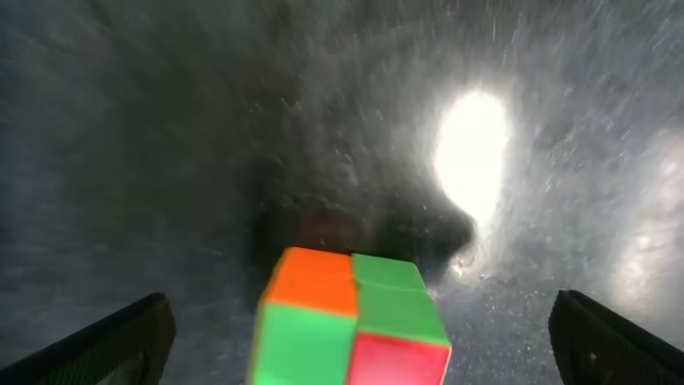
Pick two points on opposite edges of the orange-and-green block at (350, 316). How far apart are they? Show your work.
Real size: about 5.2 cm
Edge pixels: (259, 316), (439, 316)
Size in the image = 439 - 259 = 180 px
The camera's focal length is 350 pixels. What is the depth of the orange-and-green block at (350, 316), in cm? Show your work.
Distance = focal length * real size / size in the image = 350 * 5.2 / 180 = 10.1 cm
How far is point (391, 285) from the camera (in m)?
0.117
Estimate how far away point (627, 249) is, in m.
0.142
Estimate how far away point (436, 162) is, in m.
0.138
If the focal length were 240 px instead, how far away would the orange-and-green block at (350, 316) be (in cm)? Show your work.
Distance = focal length * real size / size in the image = 240 * 5.2 / 180 = 6.9 cm
